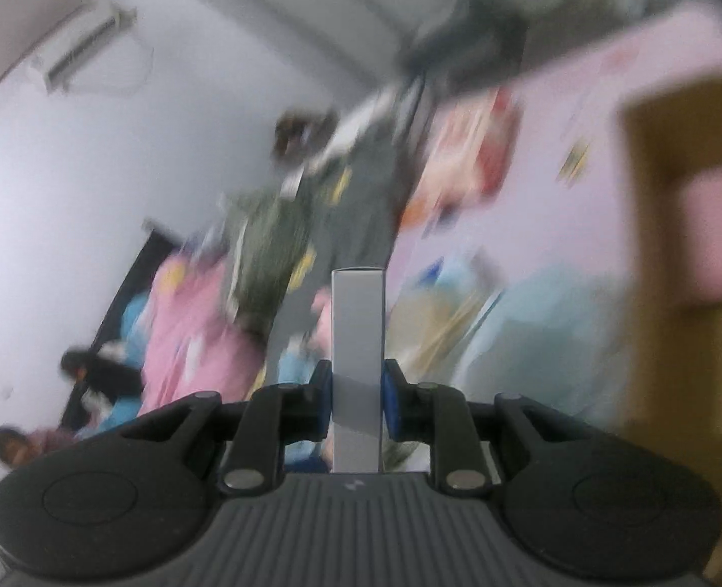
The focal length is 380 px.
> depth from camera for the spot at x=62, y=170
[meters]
about 1.84 m
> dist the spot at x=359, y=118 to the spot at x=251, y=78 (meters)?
about 2.16 m
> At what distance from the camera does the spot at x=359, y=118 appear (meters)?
about 0.84 m
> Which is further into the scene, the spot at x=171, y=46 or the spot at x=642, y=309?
the spot at x=171, y=46
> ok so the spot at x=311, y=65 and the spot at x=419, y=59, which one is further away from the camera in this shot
the spot at x=311, y=65
